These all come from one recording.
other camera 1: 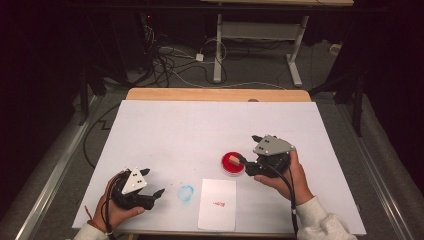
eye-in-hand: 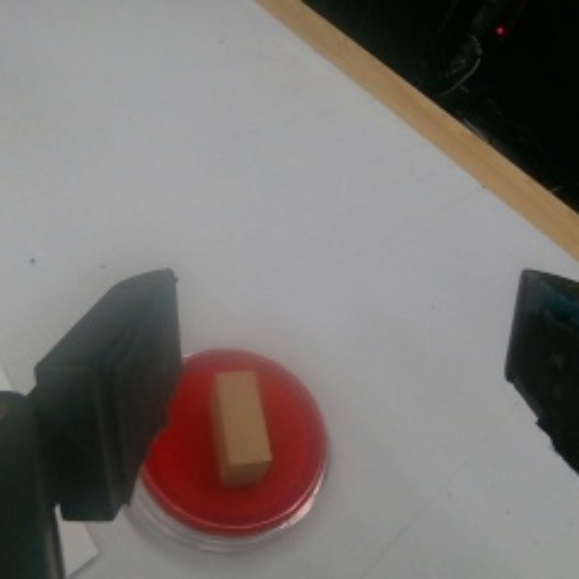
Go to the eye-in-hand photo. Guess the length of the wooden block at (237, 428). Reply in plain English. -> The length of the wooden block at (237, 428) is about 0.039 m.
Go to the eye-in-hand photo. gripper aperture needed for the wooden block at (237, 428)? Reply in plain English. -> The width across the wooden block at (237, 428) works out to 0.016 m.
